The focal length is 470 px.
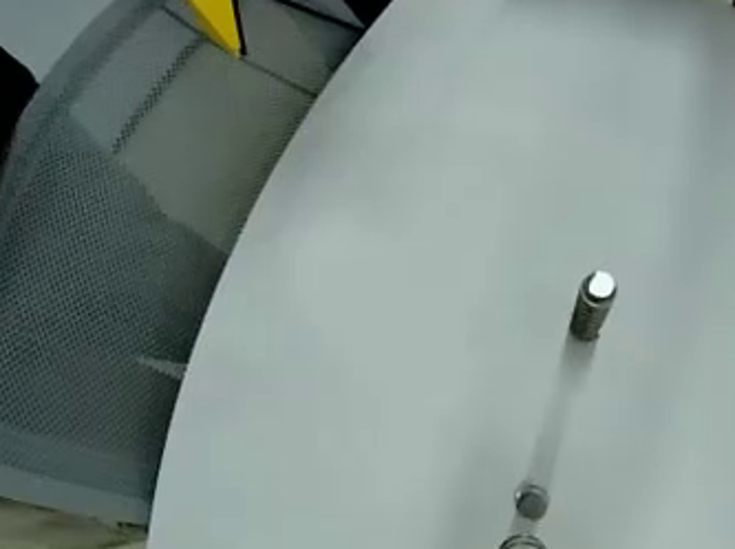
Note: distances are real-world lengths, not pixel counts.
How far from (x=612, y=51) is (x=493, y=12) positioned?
11.2cm

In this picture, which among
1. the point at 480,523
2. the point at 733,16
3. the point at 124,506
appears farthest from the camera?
the point at 733,16

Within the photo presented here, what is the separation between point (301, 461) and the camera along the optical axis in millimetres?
239

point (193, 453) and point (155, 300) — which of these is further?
point (155, 300)

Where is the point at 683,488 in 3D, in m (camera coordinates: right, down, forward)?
(0.147, 0.100, 0.167)

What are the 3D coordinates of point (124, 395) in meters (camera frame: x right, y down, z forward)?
(-0.175, 0.070, 0.288)

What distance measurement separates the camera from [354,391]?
0.245 meters

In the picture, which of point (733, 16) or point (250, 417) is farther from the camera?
point (733, 16)

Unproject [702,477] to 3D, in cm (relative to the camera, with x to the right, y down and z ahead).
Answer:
(15.8, 9.5, 16.6)

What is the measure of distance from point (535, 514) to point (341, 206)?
215 mm

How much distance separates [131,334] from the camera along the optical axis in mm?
300

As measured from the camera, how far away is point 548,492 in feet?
0.624

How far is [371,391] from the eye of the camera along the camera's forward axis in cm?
24.2

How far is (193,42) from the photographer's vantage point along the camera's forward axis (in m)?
0.316

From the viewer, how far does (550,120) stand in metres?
0.283

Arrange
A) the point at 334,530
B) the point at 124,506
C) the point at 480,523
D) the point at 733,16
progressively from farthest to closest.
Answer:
the point at 733,16, the point at 124,506, the point at 334,530, the point at 480,523

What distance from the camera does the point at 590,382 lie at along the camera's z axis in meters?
0.206

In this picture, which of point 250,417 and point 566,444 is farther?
point 250,417

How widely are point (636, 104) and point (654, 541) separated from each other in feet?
0.912

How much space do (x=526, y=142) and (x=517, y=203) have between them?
5.0cm

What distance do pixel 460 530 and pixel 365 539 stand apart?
50 mm

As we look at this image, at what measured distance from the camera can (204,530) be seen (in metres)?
0.243

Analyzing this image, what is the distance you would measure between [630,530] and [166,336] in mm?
319
